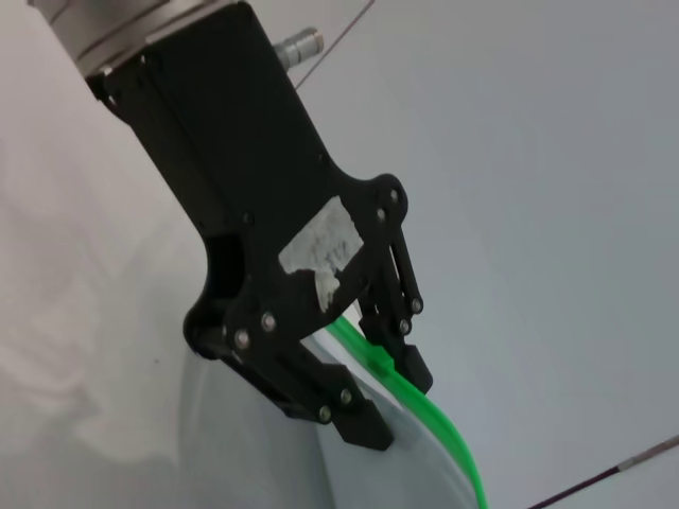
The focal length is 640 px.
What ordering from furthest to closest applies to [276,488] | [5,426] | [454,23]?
[454,23]
[276,488]
[5,426]

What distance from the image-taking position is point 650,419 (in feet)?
1.318

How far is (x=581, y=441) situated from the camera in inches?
16.83

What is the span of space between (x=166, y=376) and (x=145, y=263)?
2.94 inches

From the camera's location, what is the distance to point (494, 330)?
1.563 feet

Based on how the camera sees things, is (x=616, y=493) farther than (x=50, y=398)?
Yes

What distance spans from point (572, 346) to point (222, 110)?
360mm

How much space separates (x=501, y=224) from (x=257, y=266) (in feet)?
1.195

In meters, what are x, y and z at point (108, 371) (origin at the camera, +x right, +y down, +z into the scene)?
(-0.118, 0.057, 0.321)

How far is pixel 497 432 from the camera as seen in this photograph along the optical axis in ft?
1.530

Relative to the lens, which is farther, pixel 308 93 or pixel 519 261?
pixel 308 93

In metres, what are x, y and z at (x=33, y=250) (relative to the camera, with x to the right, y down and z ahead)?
(-0.160, -0.003, 0.332)

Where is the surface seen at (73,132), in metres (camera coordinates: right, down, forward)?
(-0.171, -0.078, 0.405)

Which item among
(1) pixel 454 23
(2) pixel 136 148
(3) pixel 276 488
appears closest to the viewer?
(3) pixel 276 488

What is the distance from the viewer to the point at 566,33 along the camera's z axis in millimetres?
472

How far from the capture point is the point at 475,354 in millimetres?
484

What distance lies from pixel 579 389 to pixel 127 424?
287 millimetres

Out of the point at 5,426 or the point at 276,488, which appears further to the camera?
the point at 276,488

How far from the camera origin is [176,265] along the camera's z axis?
39.9 centimetres

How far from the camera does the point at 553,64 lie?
474mm

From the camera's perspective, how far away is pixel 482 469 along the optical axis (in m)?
0.472

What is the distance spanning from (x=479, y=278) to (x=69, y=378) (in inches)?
11.76

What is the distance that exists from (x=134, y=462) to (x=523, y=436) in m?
0.272
